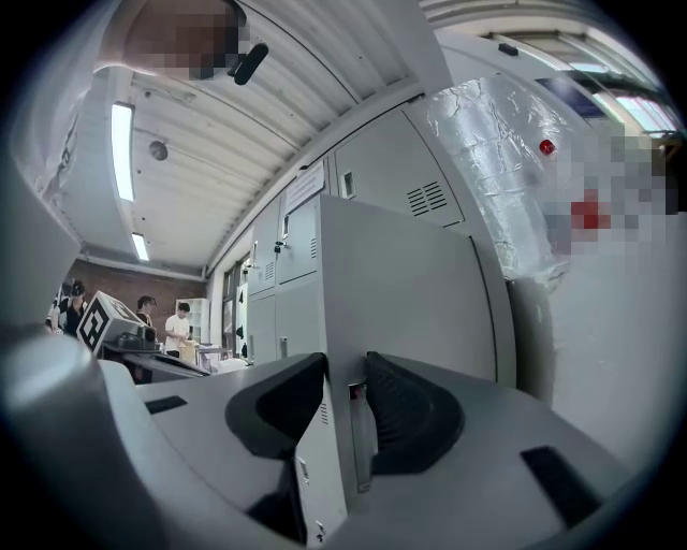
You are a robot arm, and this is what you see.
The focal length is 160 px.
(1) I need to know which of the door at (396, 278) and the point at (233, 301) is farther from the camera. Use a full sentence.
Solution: Checking the door at (396, 278) against the point at (233, 301), the farther from the camera turns out to be the point at (233, 301).
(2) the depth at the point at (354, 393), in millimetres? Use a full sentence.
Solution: The camera's distance to the point at (354, 393) comes out to 99 millimeters.
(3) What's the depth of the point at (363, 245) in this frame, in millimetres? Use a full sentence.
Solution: The point at (363, 245) lies at roughly 121 millimeters from the camera.
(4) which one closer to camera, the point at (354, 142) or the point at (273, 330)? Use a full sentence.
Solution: When the point at (354, 142) and the point at (273, 330) are compared by distance to the camera, the closer is the point at (354, 142).
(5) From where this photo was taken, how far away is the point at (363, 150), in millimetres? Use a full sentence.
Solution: Judging by eye, the point at (363, 150) is 410 millimeters from the camera.
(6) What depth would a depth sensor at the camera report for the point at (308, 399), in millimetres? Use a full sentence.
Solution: The point at (308, 399) is at a depth of 80 millimeters.
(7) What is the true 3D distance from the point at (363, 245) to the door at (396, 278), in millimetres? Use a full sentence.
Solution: The actual distance between the point at (363, 245) and the door at (396, 278) is close to 37 millimeters.
